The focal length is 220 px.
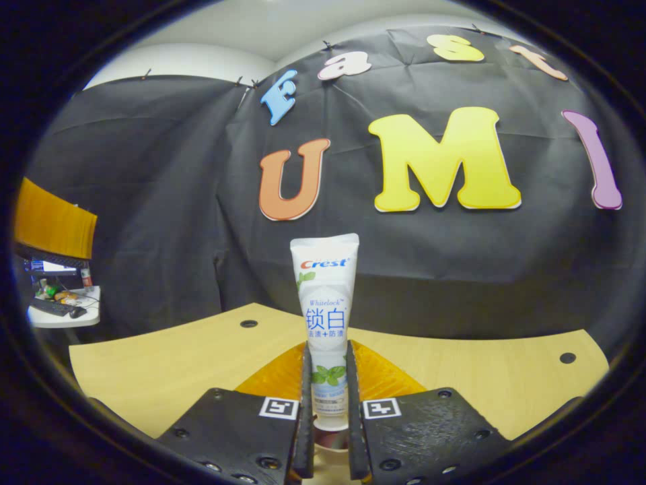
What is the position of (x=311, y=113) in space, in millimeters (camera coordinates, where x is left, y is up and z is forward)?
(61, 663, 819)

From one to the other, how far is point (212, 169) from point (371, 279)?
1059mm

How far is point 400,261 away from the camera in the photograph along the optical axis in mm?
597

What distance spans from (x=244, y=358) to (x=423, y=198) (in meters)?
0.705

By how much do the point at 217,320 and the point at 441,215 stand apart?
0.887 m

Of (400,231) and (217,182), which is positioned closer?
(400,231)

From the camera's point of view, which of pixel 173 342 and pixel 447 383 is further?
pixel 173 342

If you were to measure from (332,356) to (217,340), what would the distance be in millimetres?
646

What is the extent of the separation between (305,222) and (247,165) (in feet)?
1.885

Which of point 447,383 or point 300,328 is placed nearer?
point 447,383

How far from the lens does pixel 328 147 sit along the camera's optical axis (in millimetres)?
761

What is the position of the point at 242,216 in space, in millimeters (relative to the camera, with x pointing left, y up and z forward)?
(407, 150, 1035)

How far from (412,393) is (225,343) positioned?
2.155ft

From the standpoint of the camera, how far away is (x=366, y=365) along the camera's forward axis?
95 millimetres

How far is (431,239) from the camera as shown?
542 mm

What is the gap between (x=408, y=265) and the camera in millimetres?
580

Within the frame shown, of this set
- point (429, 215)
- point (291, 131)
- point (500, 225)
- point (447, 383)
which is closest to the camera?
point (447, 383)

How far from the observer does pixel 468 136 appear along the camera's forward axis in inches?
17.77

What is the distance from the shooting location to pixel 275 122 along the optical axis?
0.967 m

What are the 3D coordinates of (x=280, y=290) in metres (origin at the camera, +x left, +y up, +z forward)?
(0.187, -0.235, 0.904)

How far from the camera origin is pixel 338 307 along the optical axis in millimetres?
108

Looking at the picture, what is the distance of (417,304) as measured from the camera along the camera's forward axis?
0.561m

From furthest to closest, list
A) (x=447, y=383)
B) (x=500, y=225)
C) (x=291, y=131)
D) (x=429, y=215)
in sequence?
(x=291, y=131) → (x=429, y=215) → (x=500, y=225) → (x=447, y=383)
